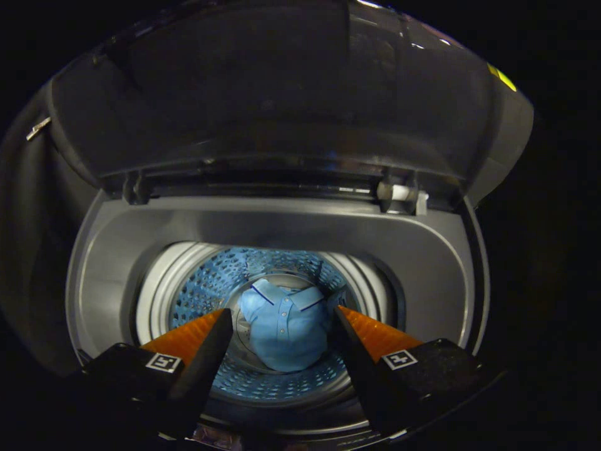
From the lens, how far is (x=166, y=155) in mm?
130

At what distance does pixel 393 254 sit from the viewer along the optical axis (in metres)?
0.16

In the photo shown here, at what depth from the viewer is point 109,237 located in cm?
14.7

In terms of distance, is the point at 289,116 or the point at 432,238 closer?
the point at 289,116

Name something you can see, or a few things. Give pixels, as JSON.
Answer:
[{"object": "washing machine", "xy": [95, 282]}, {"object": "blue shirt", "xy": [283, 335]}, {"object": "lid", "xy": [277, 100]}]

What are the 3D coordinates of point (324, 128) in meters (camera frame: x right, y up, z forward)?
(0.016, 0.068, 0.113)

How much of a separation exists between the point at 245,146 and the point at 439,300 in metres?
0.19

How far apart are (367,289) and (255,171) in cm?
15.8

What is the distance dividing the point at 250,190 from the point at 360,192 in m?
0.09

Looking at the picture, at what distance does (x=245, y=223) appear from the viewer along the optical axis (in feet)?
0.52

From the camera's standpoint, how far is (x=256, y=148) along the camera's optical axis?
128 mm

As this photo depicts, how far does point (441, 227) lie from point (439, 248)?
0.02 meters

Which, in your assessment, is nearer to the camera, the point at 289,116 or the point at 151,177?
the point at 289,116

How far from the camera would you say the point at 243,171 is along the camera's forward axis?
146 mm

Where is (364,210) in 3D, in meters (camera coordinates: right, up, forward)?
(0.046, 0.012, 0.143)

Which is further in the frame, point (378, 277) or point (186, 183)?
point (378, 277)

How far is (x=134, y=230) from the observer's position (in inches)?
6.45

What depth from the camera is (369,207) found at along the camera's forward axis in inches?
5.71
